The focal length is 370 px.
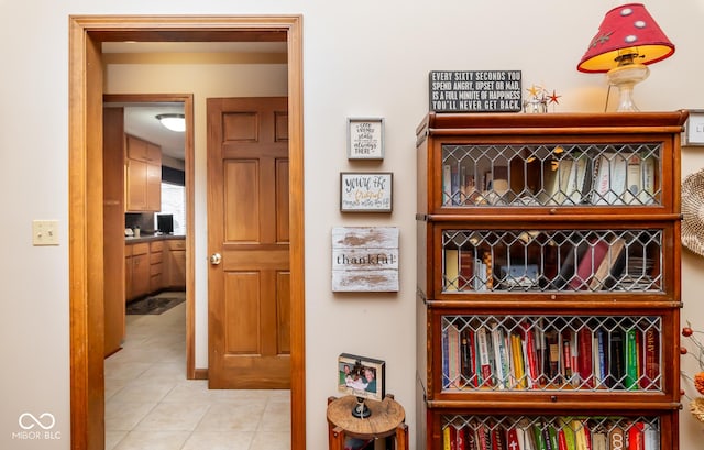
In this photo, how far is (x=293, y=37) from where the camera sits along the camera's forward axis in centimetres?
172

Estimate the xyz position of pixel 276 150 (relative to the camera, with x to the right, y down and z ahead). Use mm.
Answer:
(-548, -544, 2723)

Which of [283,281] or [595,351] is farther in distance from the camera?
[283,281]

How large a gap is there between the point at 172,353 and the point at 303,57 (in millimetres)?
2990

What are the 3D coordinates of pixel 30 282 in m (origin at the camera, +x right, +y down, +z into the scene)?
(-1.51, 0.27, 1.76)

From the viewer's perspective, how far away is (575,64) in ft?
5.63

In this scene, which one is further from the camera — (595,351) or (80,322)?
(80,322)

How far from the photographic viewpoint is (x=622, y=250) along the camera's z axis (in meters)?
1.46

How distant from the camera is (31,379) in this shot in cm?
176

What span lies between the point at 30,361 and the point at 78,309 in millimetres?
337

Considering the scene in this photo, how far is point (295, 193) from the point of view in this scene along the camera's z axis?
1.74m

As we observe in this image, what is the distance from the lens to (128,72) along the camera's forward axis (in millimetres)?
2838

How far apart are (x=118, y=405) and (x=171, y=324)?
1.97 meters

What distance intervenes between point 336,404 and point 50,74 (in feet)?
6.53

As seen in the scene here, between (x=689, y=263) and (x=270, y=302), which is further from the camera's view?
(x=270, y=302)

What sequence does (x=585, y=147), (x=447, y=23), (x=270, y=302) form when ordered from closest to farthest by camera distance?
1. (x=585, y=147)
2. (x=447, y=23)
3. (x=270, y=302)

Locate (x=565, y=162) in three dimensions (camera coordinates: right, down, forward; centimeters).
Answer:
(85, -25, 148)

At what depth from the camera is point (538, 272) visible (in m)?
1.49

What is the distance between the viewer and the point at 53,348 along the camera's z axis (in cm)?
176

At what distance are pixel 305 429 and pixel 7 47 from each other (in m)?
2.25

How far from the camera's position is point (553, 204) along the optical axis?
4.81 feet

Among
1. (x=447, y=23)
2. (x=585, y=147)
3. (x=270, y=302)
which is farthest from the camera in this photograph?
(x=270, y=302)

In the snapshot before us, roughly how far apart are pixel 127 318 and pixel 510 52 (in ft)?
16.3
